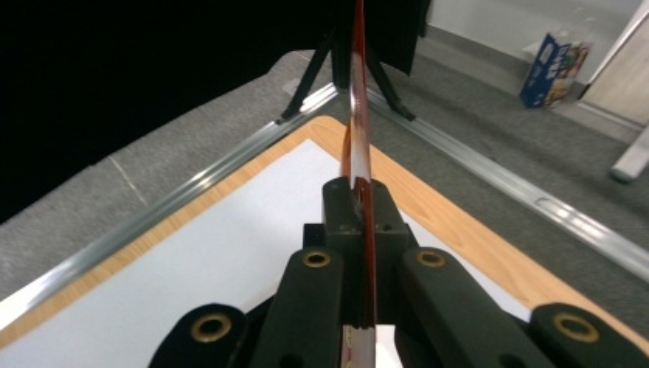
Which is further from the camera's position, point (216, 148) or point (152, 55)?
point (216, 148)

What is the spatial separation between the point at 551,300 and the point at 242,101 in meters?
1.460

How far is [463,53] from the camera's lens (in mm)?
1636

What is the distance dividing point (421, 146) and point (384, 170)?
2.985ft

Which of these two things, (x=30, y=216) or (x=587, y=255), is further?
(x=30, y=216)

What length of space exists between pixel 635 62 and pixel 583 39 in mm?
524

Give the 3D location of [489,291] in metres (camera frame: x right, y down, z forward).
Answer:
(0.171, 0.111, 0.348)

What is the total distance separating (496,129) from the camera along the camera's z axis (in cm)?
134.2

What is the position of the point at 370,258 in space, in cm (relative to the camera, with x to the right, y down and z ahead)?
(1.0, 1.7, 7.7)

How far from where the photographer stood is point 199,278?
0.380m

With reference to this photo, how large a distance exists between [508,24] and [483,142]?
20.73 inches

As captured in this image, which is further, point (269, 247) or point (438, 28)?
point (438, 28)

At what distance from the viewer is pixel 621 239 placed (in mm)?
1049

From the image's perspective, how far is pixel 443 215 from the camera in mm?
422

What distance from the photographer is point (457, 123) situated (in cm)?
137.5

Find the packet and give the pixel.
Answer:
[359, 115]

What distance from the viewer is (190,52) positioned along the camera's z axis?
1119 mm

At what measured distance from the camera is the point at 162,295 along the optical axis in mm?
371
